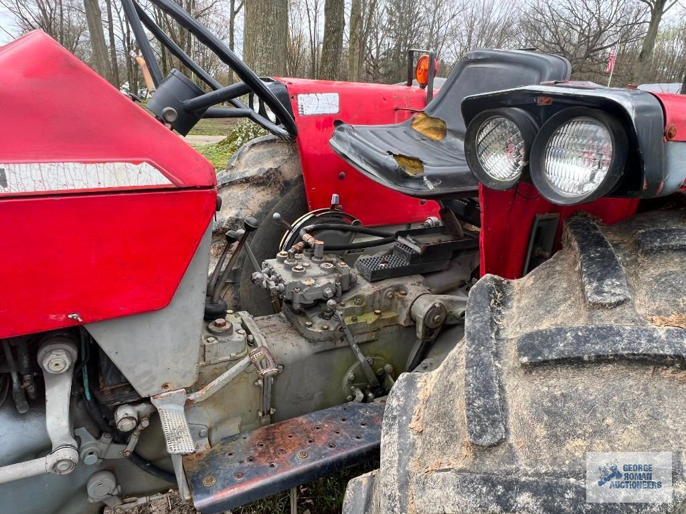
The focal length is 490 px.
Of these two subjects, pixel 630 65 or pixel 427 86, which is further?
pixel 630 65

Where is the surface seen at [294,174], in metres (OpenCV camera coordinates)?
(-0.19, -0.32, 1.87)

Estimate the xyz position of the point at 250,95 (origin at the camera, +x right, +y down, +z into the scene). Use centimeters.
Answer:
(-35, -61, 185)

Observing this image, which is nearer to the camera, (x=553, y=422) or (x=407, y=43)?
(x=553, y=422)

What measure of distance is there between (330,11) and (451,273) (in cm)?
661

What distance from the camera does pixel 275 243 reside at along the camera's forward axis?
1.85 meters

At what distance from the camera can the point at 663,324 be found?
2.38ft

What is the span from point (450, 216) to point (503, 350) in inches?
39.8

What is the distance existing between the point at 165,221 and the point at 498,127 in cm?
67

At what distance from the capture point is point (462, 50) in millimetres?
20109

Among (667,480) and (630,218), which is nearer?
(667,480)

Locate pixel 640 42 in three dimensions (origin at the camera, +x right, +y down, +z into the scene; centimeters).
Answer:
(1018, -736, 1666)

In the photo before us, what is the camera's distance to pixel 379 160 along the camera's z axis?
1.51 metres

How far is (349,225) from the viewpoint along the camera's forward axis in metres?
1.78

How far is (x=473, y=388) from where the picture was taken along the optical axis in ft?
2.47

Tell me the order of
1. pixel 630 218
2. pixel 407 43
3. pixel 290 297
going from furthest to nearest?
pixel 407 43
pixel 290 297
pixel 630 218

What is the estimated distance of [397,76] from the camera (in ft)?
58.0

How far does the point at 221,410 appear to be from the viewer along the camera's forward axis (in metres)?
1.20

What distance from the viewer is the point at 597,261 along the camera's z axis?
84cm

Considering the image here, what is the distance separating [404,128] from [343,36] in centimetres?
655

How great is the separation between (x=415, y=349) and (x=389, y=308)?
0.15 meters

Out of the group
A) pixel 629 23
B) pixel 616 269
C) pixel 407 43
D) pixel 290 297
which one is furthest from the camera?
pixel 407 43

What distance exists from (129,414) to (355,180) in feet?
3.86
